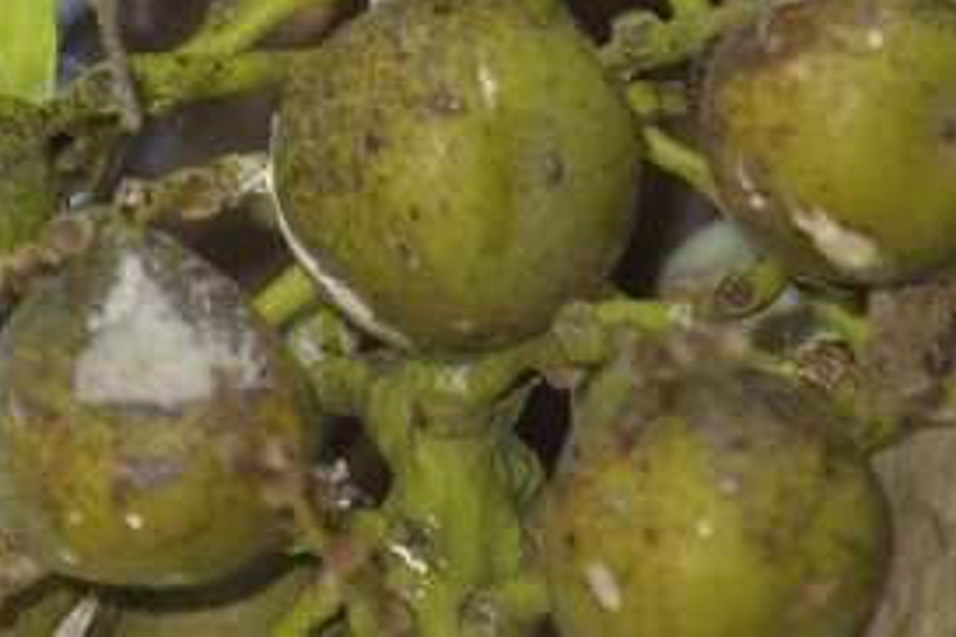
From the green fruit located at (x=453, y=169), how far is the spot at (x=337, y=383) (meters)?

About 0.093 meters.

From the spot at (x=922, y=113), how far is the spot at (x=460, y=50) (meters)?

About 0.081 meters.

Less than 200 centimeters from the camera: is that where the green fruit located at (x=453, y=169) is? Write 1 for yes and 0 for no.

1

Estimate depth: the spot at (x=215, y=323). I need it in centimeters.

About 68.7 centimeters.

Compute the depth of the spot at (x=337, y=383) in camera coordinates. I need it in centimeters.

About 75.8 centimeters.

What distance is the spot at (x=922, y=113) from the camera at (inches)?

About 26.2 inches.

